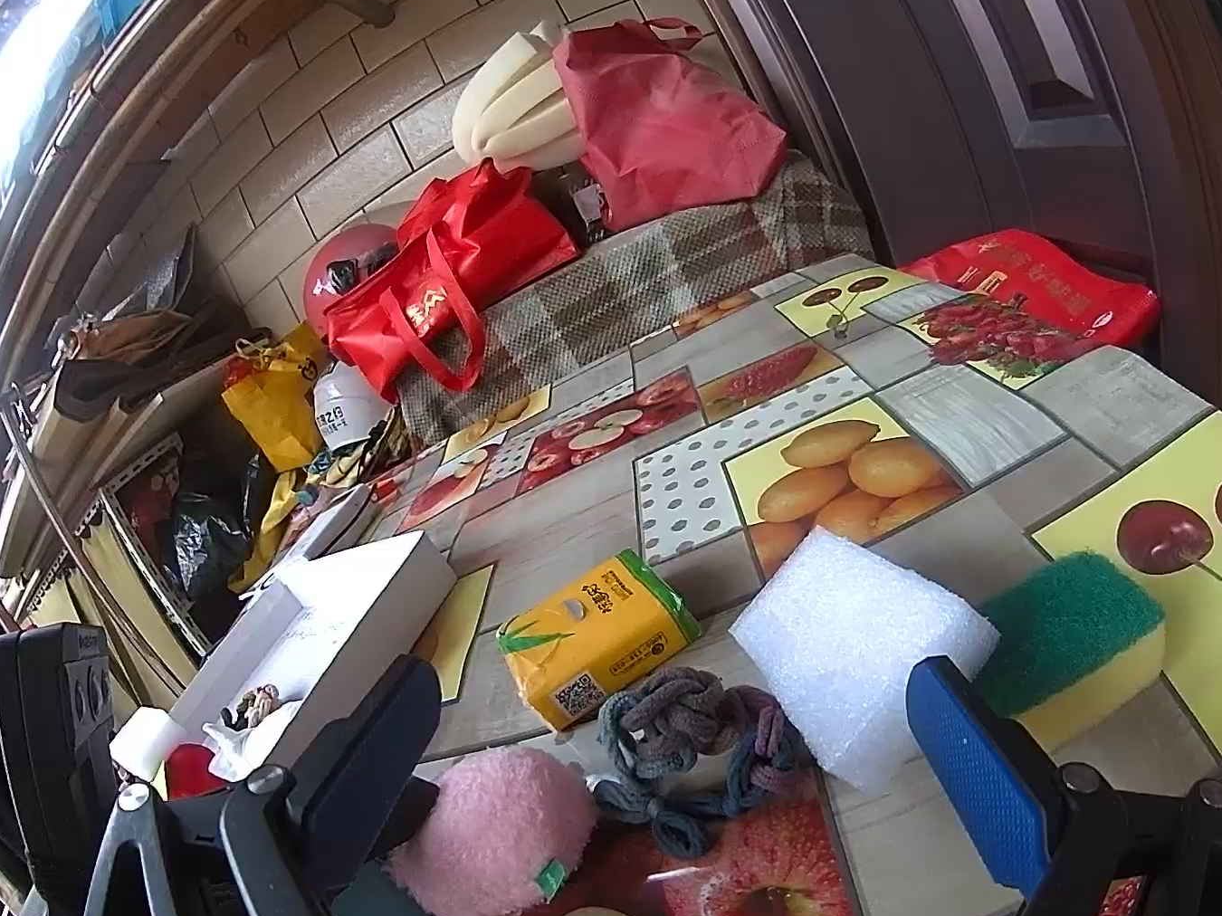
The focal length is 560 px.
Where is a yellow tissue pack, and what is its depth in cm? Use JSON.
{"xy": [600, 634], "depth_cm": 20.8}
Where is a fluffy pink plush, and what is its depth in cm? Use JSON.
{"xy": [510, 809], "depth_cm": 13.5}
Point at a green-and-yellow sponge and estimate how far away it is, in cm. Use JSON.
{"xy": [1083, 642], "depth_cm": 10.6}
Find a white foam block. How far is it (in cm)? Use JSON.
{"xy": [837, 634], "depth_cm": 14.0}
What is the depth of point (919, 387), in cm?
29.5
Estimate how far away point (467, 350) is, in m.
0.750
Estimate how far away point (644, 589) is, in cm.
21.9
